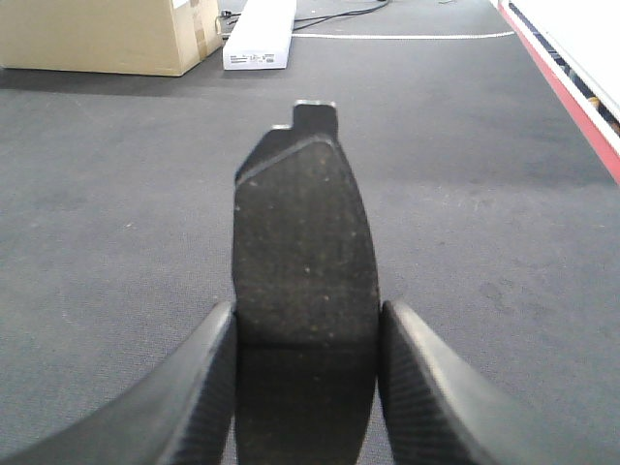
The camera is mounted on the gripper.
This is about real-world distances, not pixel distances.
> I'm wondering how far the spot at pixel (x=202, y=432) is from the spot at pixel (x=232, y=367).
Approximately 2.8 cm.
> Distance of the spot at pixel (x=202, y=432) from the lens?
It's 8.0 cm away.
> Let me check the distance from the spot at pixel (x=269, y=342) to the spot at pixel (x=492, y=253).
45.8 cm or so.
> how much further is the spot at pixel (x=76, y=400) than the spot at pixel (x=373, y=339) from the cam
The spot at pixel (x=76, y=400) is 27.1 cm farther back.
> what's the real distance the spot at pixel (x=105, y=19) to the spot at pixel (x=76, y=400)
It's about 86.4 cm.
> Is the spot at pixel (x=492, y=253) further away from the camera than the spot at pixel (x=232, y=367)?
Yes
